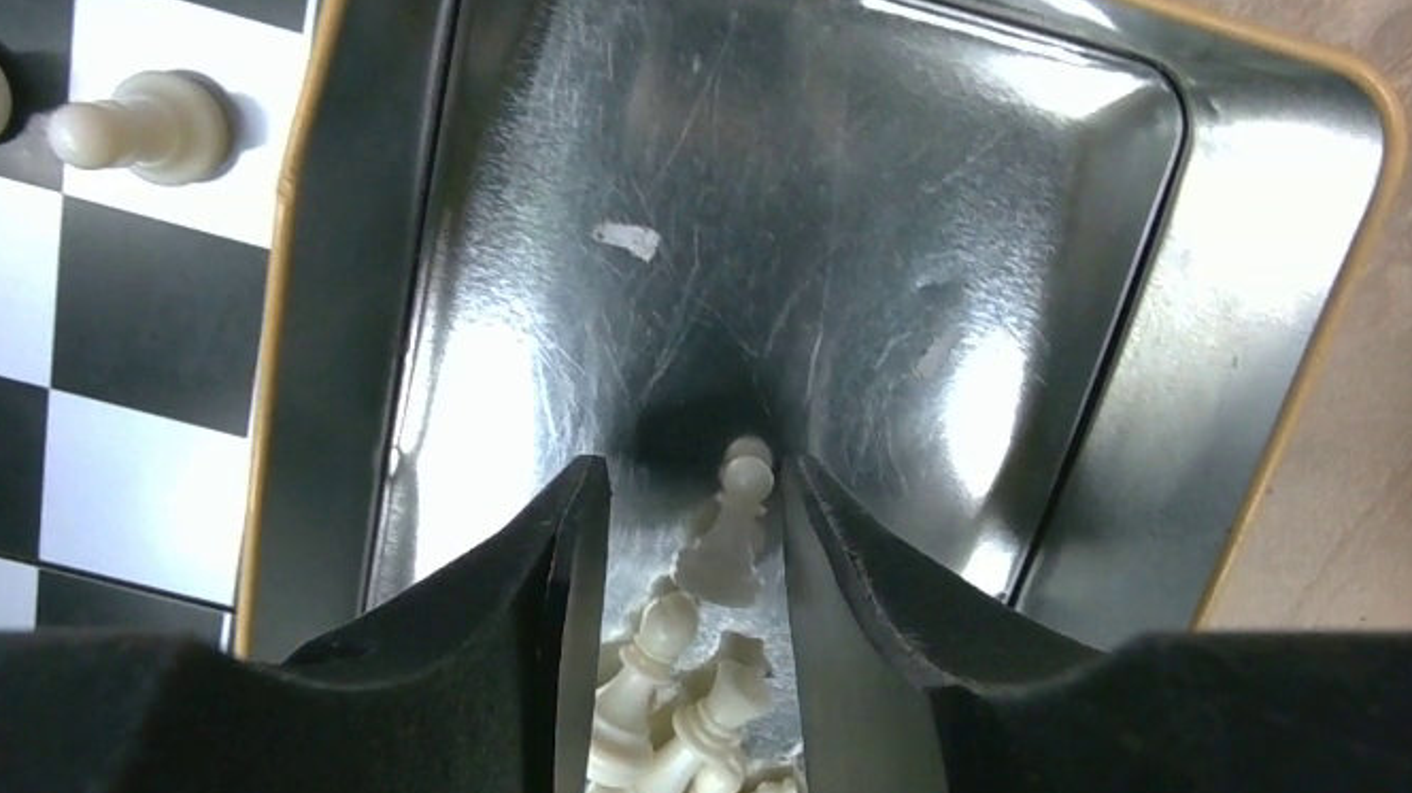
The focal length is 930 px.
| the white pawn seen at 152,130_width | 1.4 centimeters |
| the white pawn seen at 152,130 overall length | 2.4 centimeters |
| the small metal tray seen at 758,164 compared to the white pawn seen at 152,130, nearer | The white pawn |
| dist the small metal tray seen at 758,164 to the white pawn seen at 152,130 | 8.5 centimeters |
